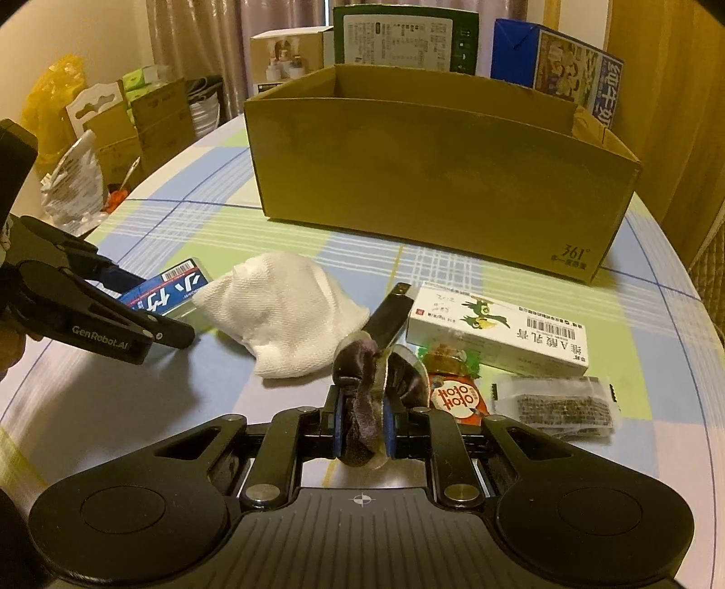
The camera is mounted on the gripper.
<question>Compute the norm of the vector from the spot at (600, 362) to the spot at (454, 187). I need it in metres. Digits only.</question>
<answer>0.182</answer>
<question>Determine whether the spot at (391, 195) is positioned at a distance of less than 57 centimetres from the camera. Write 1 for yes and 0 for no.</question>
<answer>1</answer>
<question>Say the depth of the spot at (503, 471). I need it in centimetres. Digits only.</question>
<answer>6.7</answer>
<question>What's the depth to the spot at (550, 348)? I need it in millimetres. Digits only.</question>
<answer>195</answer>
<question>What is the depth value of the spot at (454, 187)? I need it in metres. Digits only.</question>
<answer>0.252</answer>
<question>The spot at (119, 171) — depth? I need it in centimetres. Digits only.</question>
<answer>91.4</answer>
